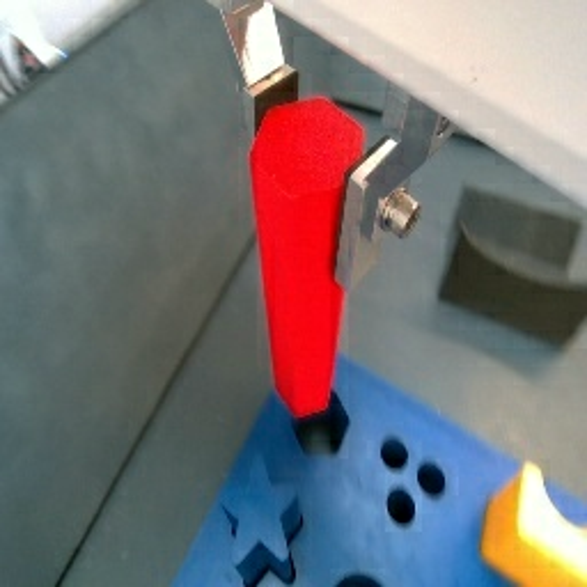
foreground pick, point (235, 108) vs point (292, 241)	point (292, 241)
foreground pick, point (505, 397) vs point (17, 246)	point (17, 246)
depth of point (47, 106)	29.3 cm
depth at point (335, 393)	27.5 cm
estimated depth of point (205, 473)	30.0 cm
